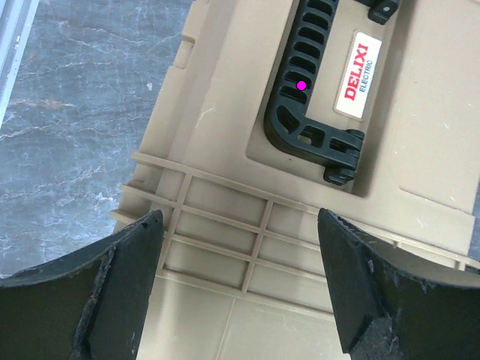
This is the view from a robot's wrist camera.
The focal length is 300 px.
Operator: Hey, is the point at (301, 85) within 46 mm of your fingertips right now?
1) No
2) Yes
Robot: 1)
